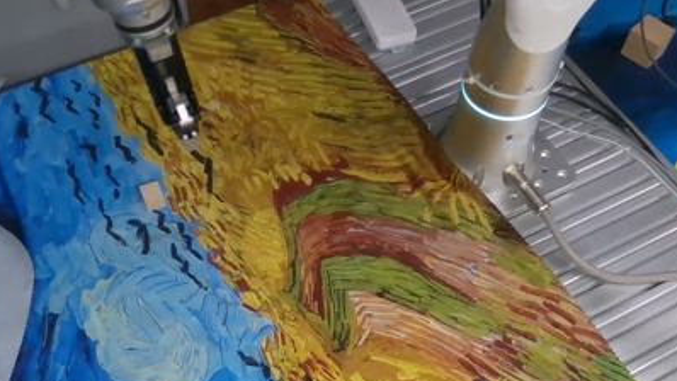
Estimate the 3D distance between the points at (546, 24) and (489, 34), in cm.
8.4
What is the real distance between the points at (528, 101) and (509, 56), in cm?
8.6
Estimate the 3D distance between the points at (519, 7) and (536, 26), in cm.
4.1
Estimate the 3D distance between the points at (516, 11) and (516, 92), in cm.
14.2
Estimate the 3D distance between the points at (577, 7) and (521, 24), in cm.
6.6
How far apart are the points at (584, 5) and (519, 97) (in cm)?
15.4
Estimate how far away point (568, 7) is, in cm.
93.4
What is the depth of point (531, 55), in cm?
99.8
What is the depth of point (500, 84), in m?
1.051
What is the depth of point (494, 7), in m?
0.989
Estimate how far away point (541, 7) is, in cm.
92.5
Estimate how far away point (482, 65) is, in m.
1.052
